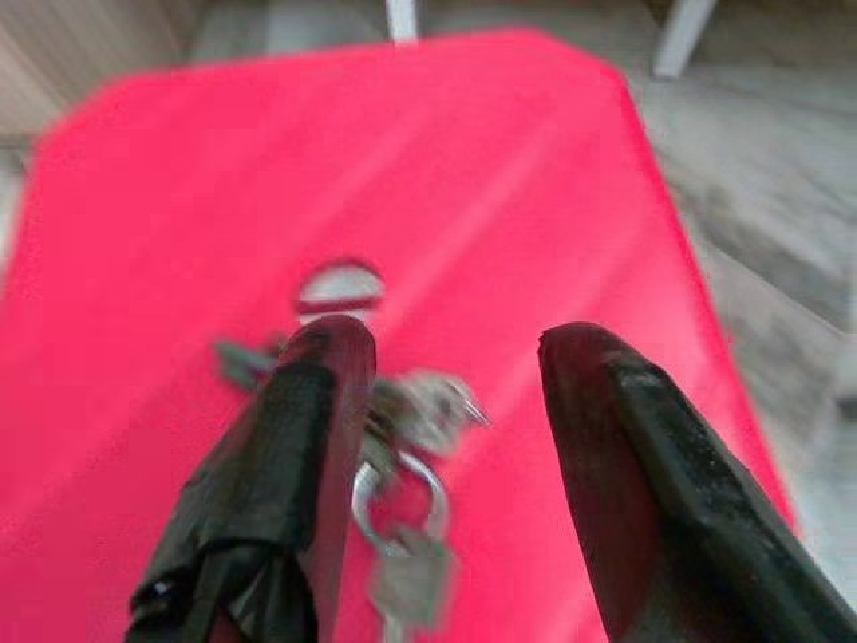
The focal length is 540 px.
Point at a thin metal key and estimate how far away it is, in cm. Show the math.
Pixel: (409, 583)
Edges: (372, 578), (445, 598)
Size in pixels = sqrt((445 - 372)^2 + (598 - 578)^2) = 76 px
Real size ≈ 2.0 cm
Depth = focal length * real size / size in pixels = 540 * 2.0 / 76 = 14.2 cm
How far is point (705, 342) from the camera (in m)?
0.176
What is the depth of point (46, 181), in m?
0.221
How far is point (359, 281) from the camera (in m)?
0.189
